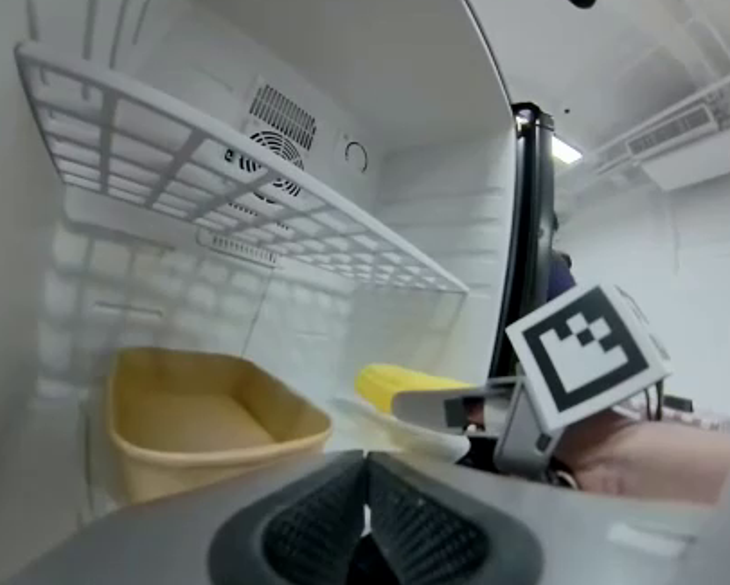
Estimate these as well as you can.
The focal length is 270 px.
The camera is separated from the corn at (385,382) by 25.7 cm.
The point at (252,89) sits 25.4 cm from the camera.
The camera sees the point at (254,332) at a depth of 28.8 cm.
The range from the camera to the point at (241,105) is 24.9 cm.
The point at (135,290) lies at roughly 19.4 cm from the camera.
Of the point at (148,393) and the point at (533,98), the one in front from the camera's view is the point at (148,393).
